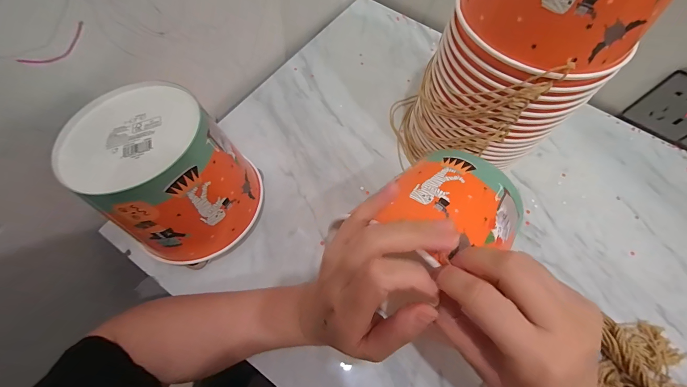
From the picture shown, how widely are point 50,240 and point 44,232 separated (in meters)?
0.017

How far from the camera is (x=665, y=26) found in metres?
0.393

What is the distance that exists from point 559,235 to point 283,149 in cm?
39.5

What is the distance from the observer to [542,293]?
0.167 meters

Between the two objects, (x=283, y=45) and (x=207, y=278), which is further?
(x=283, y=45)

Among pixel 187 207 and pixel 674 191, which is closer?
pixel 187 207

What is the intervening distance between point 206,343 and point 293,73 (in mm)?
408

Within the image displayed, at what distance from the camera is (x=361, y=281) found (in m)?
0.185

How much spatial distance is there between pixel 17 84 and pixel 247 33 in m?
0.256

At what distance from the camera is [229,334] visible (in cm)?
27.5

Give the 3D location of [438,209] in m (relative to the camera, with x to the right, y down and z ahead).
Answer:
(0.079, 0.014, 0.250)

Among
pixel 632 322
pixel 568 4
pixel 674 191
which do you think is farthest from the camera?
pixel 674 191

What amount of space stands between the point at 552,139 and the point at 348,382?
450 millimetres

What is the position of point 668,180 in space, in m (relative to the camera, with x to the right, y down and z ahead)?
(0.479, -0.019, 0.444)

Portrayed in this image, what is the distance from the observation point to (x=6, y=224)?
12.40 inches

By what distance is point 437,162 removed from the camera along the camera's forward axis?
299 millimetres

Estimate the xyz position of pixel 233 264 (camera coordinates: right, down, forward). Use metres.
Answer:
(-0.134, 0.087, 0.367)

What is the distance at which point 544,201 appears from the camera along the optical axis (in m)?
0.423

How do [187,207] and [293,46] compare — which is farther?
[293,46]

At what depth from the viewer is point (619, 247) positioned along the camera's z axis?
39.9 centimetres

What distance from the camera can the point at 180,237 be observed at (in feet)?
1.026

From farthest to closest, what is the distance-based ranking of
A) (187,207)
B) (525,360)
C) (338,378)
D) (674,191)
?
(674,191) > (338,378) > (187,207) > (525,360)

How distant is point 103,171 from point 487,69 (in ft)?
1.178
